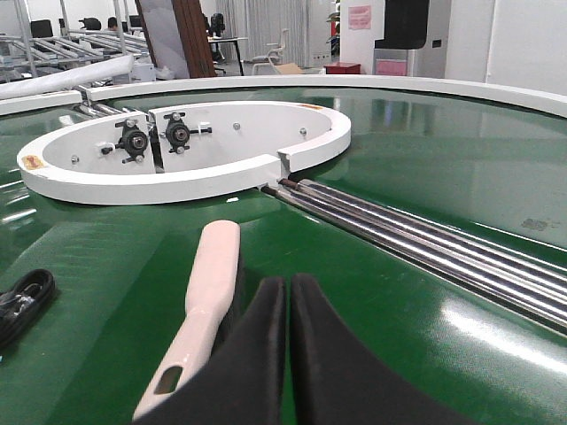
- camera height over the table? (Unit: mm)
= 250
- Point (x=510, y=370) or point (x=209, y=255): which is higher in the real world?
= point (x=209, y=255)
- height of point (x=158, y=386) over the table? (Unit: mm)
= 85
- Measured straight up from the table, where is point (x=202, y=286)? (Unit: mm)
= 56
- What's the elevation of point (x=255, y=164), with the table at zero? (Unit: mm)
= 40
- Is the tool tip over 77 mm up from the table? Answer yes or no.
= Yes
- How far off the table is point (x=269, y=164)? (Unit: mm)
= 36
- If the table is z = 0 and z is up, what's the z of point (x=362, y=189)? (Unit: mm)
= 0
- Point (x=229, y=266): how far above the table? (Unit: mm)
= 53
